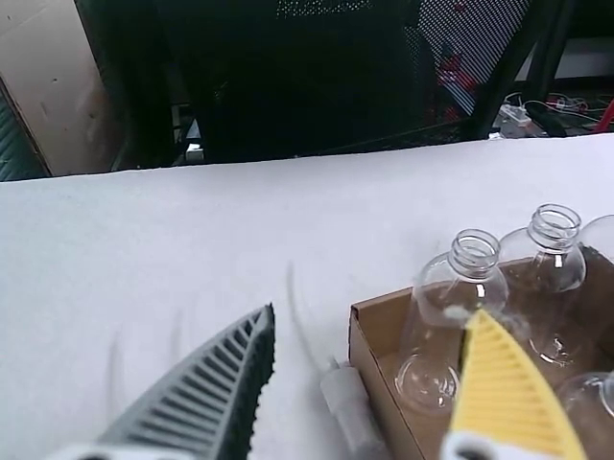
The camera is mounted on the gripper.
Q: What is the depth value of the spot at pixel column 252, row 297? In mm, please.
A: About 303 mm.
Q: From the spot at pixel column 508, row 80, how far is the spot at pixel column 380, row 28? In mm, please.
A: About 176 mm.
Q: Camera-to-spot at pixel column 484, row 109 range? In mm, please.
A: About 579 mm.
Q: What depth does the camera see the spot at pixel column 224, row 241 at? In mm, please.
A: About 345 mm.
Q: Need depth of the spot at pixel column 508, row 80 from the camera. In mm, please.
A: About 539 mm.
Q: please estimate depth for the spot at pixel column 241, row 54
In mm, please.
A: About 524 mm.
Q: Tell me: the spot at pixel column 17, row 446 or the spot at pixel column 380, row 28, which is nearer the camera?
A: The spot at pixel column 17, row 446.
